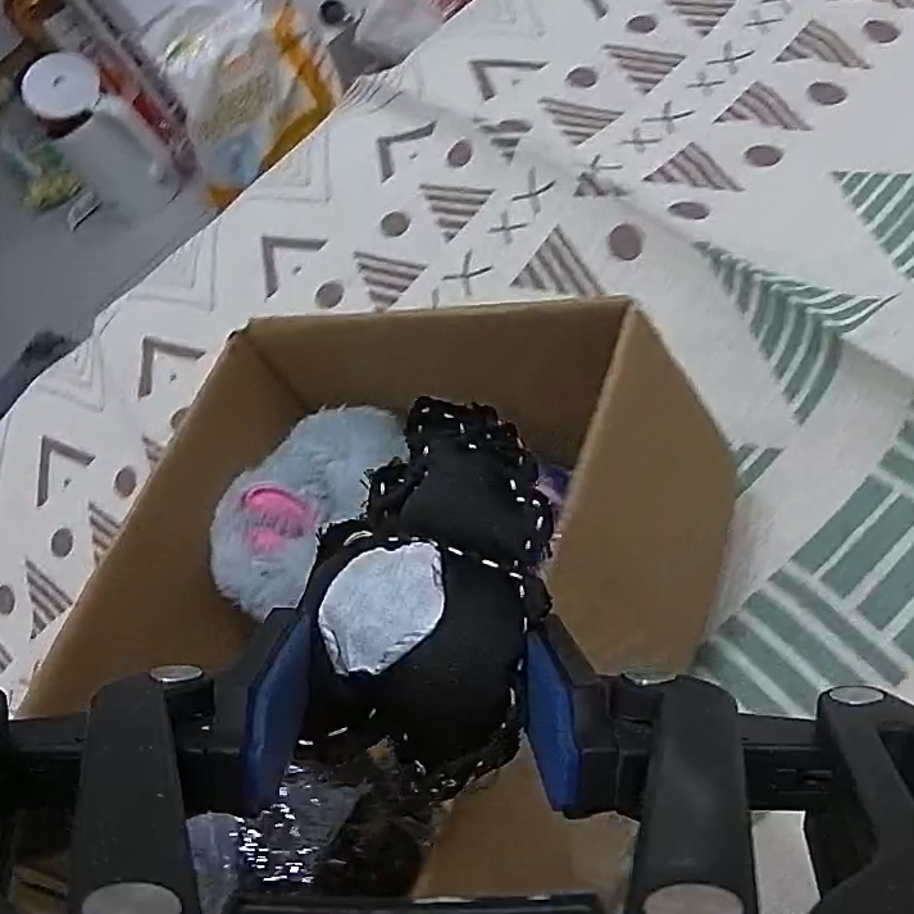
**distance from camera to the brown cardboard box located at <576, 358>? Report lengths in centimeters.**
25.7 cm

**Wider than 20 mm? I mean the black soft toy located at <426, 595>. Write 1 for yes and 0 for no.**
1

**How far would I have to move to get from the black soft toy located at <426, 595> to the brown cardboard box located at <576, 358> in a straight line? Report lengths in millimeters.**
138 mm

